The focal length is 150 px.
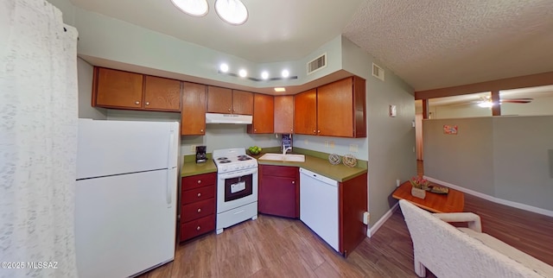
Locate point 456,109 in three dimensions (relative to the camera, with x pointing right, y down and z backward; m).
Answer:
(6.56, -1.09, -5.54)

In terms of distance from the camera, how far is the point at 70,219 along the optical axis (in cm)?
110

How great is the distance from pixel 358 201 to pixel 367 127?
944mm

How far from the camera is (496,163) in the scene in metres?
2.99

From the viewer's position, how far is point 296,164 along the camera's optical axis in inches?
86.1

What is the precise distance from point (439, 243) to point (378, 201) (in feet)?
3.53

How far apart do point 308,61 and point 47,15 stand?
87.5 inches

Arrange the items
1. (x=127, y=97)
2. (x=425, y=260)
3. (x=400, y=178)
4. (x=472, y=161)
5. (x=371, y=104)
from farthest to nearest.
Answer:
(x=472, y=161)
(x=400, y=178)
(x=371, y=104)
(x=127, y=97)
(x=425, y=260)

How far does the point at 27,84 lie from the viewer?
85cm

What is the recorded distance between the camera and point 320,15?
4.60 feet

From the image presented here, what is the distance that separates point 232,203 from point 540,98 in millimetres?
8436

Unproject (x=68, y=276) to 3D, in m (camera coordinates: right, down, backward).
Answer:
(-1.45, 0.96, -1.06)

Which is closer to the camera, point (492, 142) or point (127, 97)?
point (127, 97)

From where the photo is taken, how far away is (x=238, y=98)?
246 centimetres

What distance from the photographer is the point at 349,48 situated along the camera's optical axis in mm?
1745

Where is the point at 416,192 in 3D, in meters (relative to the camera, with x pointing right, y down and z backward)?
(2.03, 0.79, -2.21)

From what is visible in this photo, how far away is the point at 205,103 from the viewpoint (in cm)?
219

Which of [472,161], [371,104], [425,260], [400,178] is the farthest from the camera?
[472,161]

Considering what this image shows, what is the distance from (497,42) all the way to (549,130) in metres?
2.45

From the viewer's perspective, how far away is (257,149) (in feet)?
9.30

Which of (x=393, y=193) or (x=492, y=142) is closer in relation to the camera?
(x=393, y=193)

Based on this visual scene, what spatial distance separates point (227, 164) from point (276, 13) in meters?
1.79

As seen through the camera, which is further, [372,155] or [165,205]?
[372,155]
